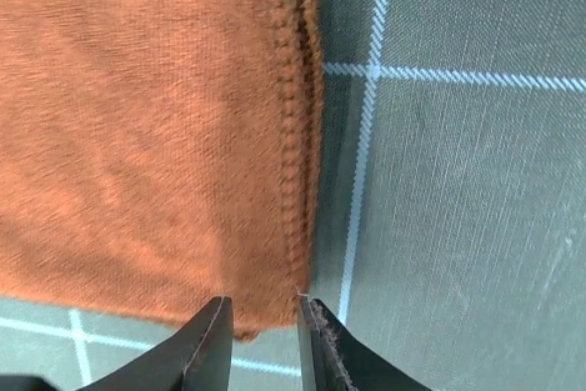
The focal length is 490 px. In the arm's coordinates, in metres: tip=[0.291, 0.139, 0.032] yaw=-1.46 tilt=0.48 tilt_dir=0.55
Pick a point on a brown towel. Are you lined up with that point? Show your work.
Brown towel: pixel (98, 121)
Going straight down, the gripper lands at: (268, 299)
Error right in the picture ≈ -0.048 m
Error up in the picture ≈ 0.054 m
Picture right, in the arm's axes = (cos(yaw), sin(yaw)) = (cos(-1.46), sin(-1.46)) = (0.111, -0.994)
Picture up, in the arm's axes = (-sin(yaw), cos(yaw)) = (0.994, 0.111)
Move = error right × picture right + error up × picture up = -0.048 × (0.111, -0.994) + 0.054 × (0.994, 0.111) = (0.048, 0.054) m
Goal = tip + move = (0.291, 0.139) + (0.048, 0.054) = (0.339, 0.193) m
Distance to move = √(0.048² + 0.054²) = 0.072 m
Lined up (within 0.02 m)? 0.072 ≥ 0.02, so no
